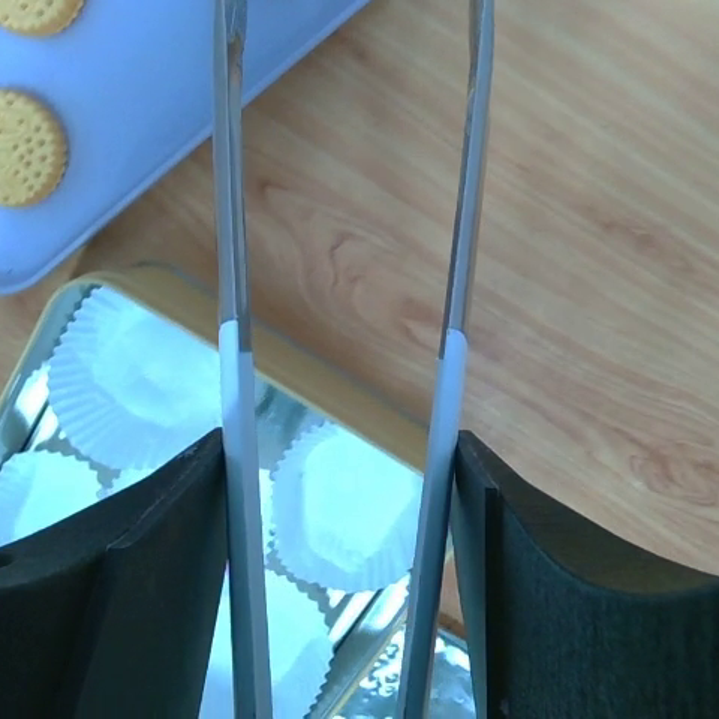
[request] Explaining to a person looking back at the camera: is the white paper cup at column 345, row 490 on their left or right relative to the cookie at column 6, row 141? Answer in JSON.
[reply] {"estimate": "left"}
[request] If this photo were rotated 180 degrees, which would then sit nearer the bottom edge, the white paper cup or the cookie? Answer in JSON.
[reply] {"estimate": "the cookie"}
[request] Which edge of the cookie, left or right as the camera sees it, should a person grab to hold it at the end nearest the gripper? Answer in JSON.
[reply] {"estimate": "right"}
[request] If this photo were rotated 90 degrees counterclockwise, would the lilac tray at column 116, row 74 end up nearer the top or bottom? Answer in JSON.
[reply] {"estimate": "bottom"}
